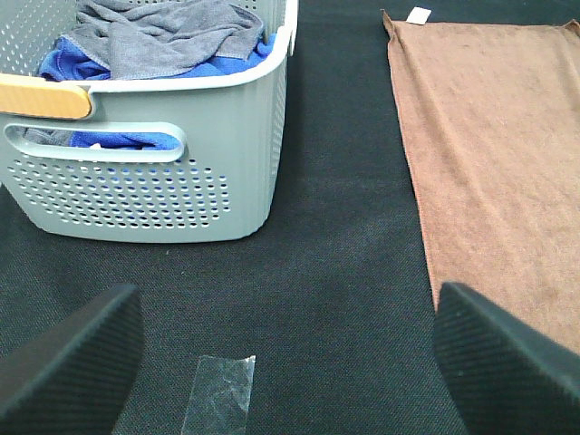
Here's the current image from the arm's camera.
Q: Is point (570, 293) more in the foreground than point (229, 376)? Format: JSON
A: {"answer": false}
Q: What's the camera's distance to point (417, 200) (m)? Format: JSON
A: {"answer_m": 0.470}
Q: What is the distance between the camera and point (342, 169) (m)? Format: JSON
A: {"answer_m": 0.498}
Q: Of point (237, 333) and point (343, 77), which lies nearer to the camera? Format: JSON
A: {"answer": "point (237, 333)"}
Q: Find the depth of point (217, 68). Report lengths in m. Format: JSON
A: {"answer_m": 0.526}
